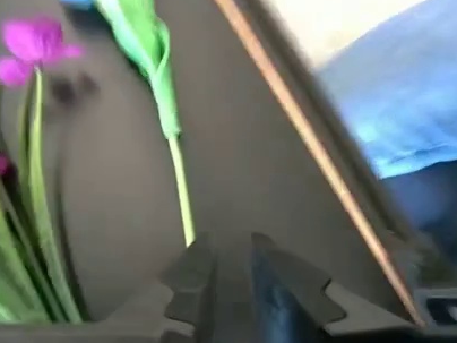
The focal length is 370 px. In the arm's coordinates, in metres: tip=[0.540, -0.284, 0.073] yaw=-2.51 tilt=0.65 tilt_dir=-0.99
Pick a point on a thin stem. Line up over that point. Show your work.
Thin stem: at (164, 102)
Spot straight below the gripper: (217, 265)
Gap right in the image ≈ -0.025 m
Gap up in the image ≈ 0.078 m
Image right, in the arm's axes = (cos(yaw), sin(yaw)) = (cos(-2.51), sin(-2.51)) = (-0.807, -0.590)
Image up, in the arm's axes = (-sin(yaw), cos(yaw)) = (0.590, -0.807)
Move = gap right × image right + gap up × image up = -0.025 × (-0.807, -0.590) + 0.078 × (0.590, -0.807) = (0.066, -0.048) m
Target = tip + move = (0.540, -0.284) + (0.066, -0.048) = (0.606, -0.332) m
Distance to move = √(0.066² + (-0.048)²) = 0.082 m
Lined up already (within 0.02 m)? 0.082 ≥ 0.02, so no
